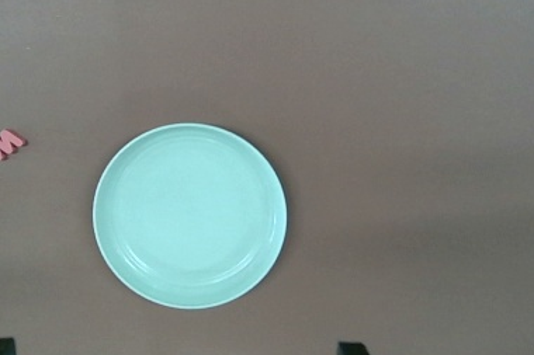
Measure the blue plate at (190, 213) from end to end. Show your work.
True size: about 19.7 cm
Edge pixels: (93, 216), (285, 216)
Size in the image = 285 - 93 = 192 px
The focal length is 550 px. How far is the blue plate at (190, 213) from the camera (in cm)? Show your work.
Depth = focal length * true size / size in the image = 550 * 19.7 / 192 = 56.4 cm
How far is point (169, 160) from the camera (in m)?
0.564
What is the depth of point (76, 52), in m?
0.551
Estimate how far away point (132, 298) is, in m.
0.599
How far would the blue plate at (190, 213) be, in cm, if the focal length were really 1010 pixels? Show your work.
Depth = focal length * true size / size in the image = 1010 * 19.7 / 192 = 103.6 cm
